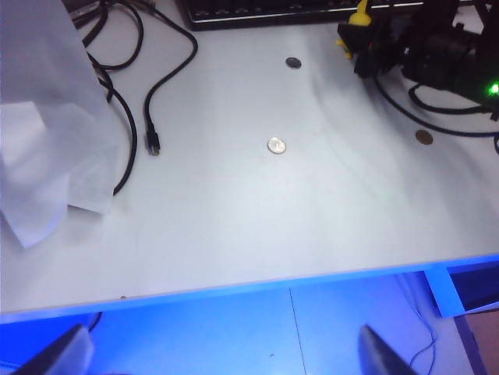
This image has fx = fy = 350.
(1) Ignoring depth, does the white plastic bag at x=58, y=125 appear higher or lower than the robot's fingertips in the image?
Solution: In the image, the white plastic bag at x=58, y=125 appears higher than the robot's fingertips.
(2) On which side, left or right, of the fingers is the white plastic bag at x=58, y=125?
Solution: Left, that's it.
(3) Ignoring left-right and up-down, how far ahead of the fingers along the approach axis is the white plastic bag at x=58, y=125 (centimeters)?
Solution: About 21.2 cm along the axis.
